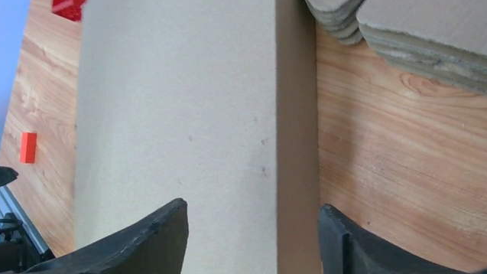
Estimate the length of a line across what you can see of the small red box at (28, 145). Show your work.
Actual size ≈ 5.0 cm
Edge pixels: (27, 163), (29, 132)
Size in pixels = √((29 − 27)² + (163 − 132)²) = 31 px
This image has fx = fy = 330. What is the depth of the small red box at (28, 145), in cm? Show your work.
Depth = focal length × actual size / size in pixels = 330 × 5.0 / 31 = 53.2 cm
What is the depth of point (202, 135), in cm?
21.5
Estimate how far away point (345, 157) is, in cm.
22.2
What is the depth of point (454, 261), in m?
0.182
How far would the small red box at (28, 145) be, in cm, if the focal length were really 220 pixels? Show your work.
Depth = focal length × actual size / size in pixels = 220 × 5.0 / 31 = 35.5 cm
